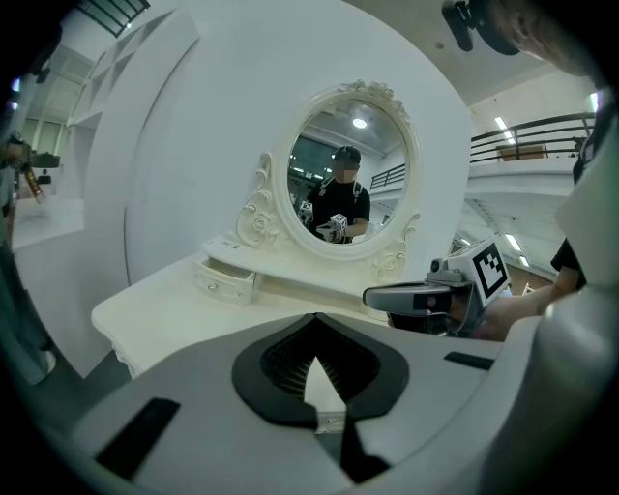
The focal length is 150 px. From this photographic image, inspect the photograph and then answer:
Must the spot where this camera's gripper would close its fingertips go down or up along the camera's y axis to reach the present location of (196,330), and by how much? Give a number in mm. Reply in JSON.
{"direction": "down", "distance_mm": 113}

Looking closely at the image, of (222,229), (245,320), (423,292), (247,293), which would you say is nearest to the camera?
(423,292)

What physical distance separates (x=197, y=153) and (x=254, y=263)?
19.48 inches

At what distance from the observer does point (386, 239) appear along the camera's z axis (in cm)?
51.8

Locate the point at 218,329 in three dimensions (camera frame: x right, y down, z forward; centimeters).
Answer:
(-19.1, 17.3, 24.8)

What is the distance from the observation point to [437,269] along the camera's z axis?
0.558ft

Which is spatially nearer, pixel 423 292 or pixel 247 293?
pixel 423 292

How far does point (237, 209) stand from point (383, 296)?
0.509 m

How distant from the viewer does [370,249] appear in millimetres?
520

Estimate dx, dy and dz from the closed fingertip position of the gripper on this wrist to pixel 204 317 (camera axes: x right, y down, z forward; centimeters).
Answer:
(-23.9, 10.4, 14.8)

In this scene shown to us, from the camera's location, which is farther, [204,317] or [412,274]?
[412,274]

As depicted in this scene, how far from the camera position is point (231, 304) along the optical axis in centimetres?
33.3

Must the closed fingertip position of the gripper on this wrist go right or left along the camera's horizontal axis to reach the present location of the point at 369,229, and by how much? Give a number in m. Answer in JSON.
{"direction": "right", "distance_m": 0.215}

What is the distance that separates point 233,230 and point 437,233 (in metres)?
0.858

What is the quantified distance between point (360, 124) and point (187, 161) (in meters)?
0.691

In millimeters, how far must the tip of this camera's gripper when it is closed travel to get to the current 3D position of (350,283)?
408

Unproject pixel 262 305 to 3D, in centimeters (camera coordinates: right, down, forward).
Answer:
(-13.3, 16.5, 37.8)

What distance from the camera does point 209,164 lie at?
1.446 feet

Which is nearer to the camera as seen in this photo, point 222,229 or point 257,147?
point 257,147

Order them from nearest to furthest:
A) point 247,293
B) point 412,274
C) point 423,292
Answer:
point 423,292 → point 247,293 → point 412,274

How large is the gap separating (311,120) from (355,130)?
0.549ft

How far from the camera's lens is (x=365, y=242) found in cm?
52.3

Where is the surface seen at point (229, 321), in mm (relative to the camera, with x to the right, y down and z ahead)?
(-180, 169, 279)

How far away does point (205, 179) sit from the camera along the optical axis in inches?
17.76

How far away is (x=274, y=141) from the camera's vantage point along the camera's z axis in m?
0.435

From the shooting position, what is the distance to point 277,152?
1.372 ft

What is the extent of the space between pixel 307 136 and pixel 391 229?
0.461 meters
